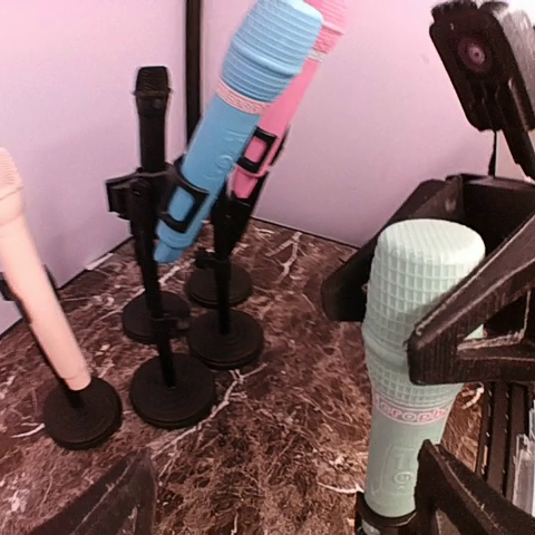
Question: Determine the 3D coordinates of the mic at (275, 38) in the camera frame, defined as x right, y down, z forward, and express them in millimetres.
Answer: (-1, -121, 175)

